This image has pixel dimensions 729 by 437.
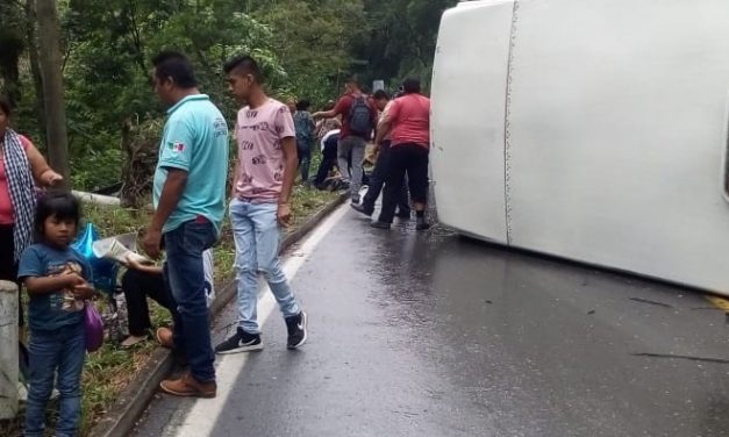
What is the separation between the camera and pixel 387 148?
1055 centimetres

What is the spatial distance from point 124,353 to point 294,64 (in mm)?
22806

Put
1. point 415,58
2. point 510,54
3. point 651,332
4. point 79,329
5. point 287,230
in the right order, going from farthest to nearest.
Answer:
point 415,58 > point 287,230 > point 510,54 > point 651,332 > point 79,329

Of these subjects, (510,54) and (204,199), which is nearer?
(204,199)

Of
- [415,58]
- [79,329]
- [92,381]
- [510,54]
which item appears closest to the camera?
[79,329]

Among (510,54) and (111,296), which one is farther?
(510,54)

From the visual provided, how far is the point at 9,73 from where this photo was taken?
14.2m

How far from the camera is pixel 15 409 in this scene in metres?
4.16

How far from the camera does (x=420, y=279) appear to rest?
26.1 ft

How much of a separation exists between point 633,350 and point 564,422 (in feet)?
4.79

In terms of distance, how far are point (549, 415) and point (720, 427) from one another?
85 cm

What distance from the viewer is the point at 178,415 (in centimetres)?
457

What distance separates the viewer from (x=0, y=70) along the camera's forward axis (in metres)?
14.1

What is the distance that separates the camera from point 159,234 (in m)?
4.55

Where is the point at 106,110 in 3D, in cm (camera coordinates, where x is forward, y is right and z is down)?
(1580, -471, -196)

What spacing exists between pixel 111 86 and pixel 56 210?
1244 cm

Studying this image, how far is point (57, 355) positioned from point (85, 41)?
41.2ft

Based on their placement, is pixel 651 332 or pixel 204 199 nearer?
pixel 204 199

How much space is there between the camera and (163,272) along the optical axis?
16.6ft

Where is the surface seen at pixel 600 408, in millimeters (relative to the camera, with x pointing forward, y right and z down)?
(4648, 1266, 1020)

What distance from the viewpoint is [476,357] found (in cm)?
558

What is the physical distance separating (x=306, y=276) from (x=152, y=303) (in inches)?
75.4

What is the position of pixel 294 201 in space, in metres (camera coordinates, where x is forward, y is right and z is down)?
(12.71, -1.02, -0.25)
